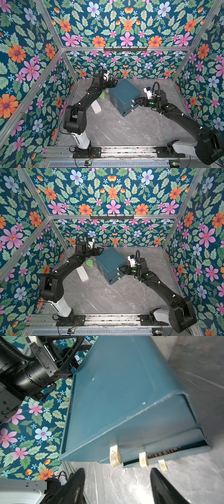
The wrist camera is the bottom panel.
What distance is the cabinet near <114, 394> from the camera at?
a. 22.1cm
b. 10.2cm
b
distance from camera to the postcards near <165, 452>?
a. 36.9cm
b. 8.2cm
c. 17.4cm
c
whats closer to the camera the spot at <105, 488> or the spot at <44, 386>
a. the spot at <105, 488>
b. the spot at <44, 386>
b
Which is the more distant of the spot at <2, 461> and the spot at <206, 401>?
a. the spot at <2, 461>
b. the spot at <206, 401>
a
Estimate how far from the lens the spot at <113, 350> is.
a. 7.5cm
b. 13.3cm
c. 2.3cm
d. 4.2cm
b
